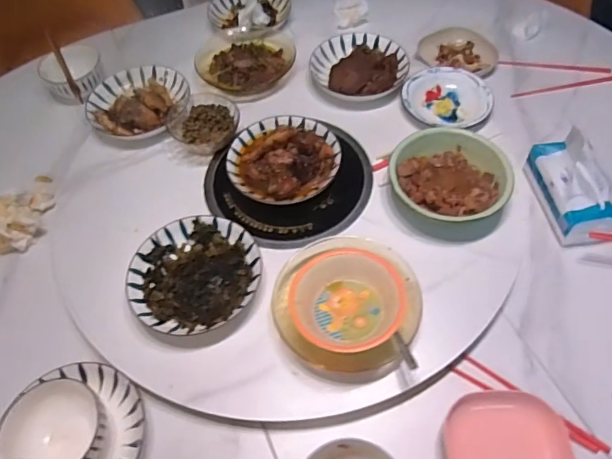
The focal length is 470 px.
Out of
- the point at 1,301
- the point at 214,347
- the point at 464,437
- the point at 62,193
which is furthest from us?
the point at 62,193

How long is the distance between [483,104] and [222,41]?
524 mm

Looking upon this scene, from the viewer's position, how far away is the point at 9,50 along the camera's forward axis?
1.595 metres

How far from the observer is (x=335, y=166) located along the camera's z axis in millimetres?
741

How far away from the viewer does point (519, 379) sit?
0.615 meters

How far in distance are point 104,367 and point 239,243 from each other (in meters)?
0.238

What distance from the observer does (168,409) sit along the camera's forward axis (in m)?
0.589

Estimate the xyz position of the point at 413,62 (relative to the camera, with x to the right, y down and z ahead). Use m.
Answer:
(0.221, -0.345, 0.965)

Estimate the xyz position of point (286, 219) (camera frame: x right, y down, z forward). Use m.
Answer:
(-0.031, -0.015, 0.734)

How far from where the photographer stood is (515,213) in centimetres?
72.1

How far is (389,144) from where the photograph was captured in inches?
31.36

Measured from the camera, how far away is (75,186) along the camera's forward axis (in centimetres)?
80.4

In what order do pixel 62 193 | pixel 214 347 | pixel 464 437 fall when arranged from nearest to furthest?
1. pixel 464 437
2. pixel 214 347
3. pixel 62 193

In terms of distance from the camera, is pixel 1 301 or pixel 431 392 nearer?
pixel 431 392

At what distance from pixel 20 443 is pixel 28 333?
0.161 metres

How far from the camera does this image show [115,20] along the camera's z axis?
5.890 feet

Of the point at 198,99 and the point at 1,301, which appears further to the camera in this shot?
the point at 198,99

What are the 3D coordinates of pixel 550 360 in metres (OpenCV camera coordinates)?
(0.327, 0.175, 0.624)

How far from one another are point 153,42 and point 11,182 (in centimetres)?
44.7

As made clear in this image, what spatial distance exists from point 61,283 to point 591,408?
0.748 metres

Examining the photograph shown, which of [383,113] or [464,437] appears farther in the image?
[383,113]

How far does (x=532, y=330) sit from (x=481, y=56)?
1.929 ft

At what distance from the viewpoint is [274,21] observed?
1.057 meters
